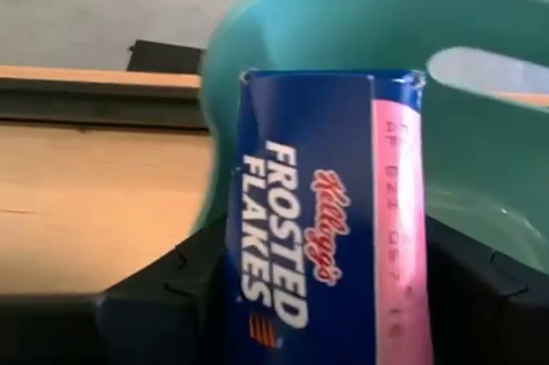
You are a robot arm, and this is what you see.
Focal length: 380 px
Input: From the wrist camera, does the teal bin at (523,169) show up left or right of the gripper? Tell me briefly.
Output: To center on the teal bin at (523,169), the arm must translate right.
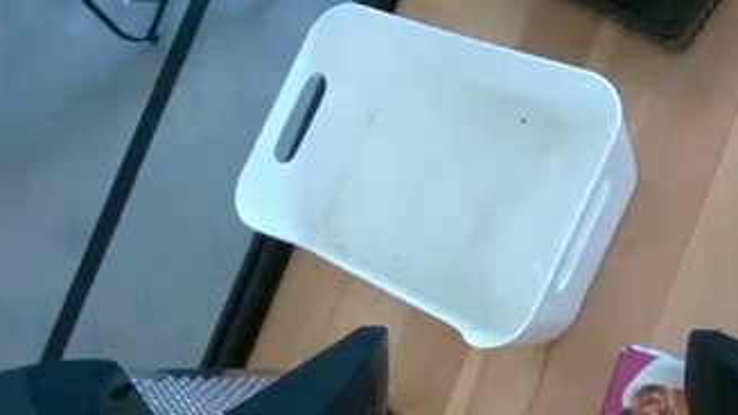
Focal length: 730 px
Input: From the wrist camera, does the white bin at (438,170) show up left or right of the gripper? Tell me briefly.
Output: To center on the white bin at (438,170), the arm must translate left.
